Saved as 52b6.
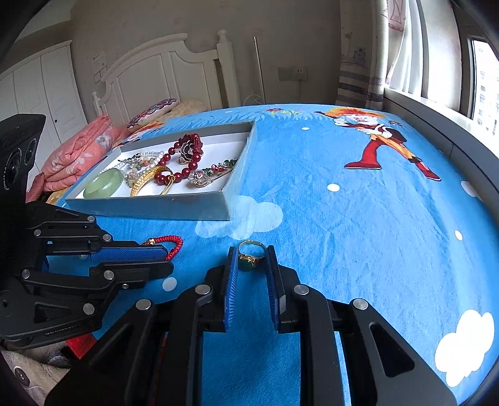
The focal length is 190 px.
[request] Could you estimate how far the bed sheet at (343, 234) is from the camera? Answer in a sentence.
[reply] From the viewpoint of this photo, the bed sheet at (343, 234) is 133 mm away.
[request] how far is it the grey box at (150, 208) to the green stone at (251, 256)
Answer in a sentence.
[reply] The actual distance between the grey box at (150, 208) and the green stone at (251, 256) is close to 107 mm.
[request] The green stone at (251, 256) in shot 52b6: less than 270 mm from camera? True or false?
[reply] true
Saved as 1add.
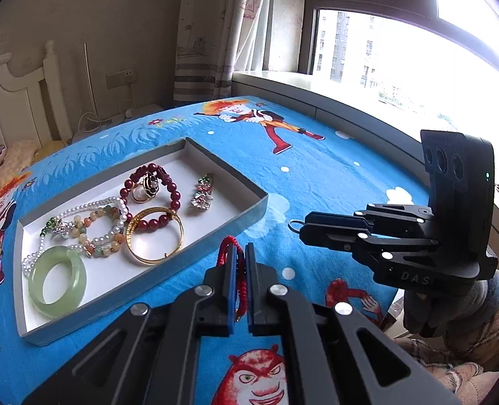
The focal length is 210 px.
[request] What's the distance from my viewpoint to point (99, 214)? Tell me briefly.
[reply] Measured from the camera, point (99, 214) is 201 mm away.
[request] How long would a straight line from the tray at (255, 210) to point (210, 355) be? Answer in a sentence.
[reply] The actual distance between the tray at (255, 210) and point (210, 355) is close to 138 mm.
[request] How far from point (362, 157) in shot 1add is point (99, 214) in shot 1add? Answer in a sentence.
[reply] In the real scene, point (99, 214) in shot 1add and point (362, 157) in shot 1add are separated by 444 mm, point to point.
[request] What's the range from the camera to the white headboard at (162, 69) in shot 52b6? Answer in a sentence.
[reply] The depth at the white headboard at (162, 69) in shot 52b6 is 1002 mm.
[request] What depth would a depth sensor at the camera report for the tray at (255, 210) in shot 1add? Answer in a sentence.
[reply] The picture puts the tray at (255, 210) in shot 1add at a depth of 203 mm.
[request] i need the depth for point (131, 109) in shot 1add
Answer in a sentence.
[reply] Relative to the camera, point (131, 109) in shot 1add sits at a depth of 849 mm.
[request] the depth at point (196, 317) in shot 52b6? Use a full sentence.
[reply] The distance between the camera and point (196, 317) in shot 52b6 comes out to 62 mm.
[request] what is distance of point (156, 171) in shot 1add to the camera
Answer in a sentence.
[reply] The distance from the camera to point (156, 171) in shot 1add is 224 mm.
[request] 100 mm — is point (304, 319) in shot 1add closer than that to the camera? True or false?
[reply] true
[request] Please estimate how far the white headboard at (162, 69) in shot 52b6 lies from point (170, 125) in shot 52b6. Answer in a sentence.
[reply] The straight-line distance between the white headboard at (162, 69) in shot 52b6 and point (170, 125) in shot 52b6 is 993 mm.
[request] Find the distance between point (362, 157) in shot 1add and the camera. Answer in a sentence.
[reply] Point (362, 157) in shot 1add has a depth from the camera of 360 mm.
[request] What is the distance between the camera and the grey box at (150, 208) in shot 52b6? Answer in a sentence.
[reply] Measured from the camera, the grey box at (150, 208) in shot 52b6 is 165 mm away.
